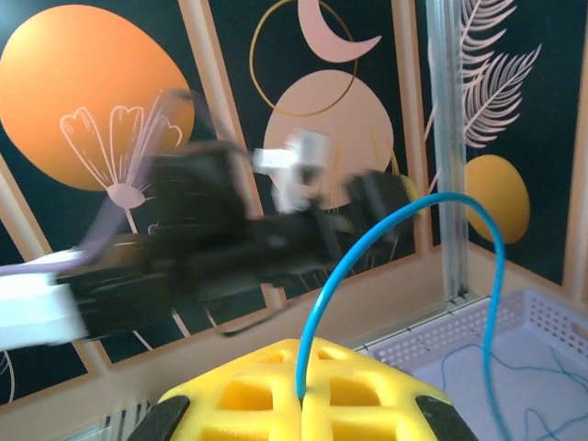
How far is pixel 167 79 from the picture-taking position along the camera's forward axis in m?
0.554

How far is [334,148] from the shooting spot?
2.215 feet

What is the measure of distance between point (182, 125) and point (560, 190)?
0.599 meters

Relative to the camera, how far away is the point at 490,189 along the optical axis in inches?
26.99

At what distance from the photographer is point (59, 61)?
50.5cm

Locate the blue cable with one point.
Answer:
(405, 210)

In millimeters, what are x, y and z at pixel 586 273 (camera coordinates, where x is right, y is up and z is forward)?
(450, -75, 551)

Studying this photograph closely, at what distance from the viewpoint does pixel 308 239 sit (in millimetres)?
303

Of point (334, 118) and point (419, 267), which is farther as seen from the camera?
point (419, 267)

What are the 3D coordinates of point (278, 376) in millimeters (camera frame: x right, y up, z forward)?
(-3, -30, 71)

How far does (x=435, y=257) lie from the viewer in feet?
2.715

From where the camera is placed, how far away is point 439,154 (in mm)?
736

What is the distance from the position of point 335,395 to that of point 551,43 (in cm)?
61.7

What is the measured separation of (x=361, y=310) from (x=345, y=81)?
469 millimetres

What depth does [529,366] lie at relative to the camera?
60.0cm

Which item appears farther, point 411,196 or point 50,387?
point 50,387

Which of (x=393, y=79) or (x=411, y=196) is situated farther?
(x=393, y=79)

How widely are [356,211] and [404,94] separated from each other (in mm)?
488
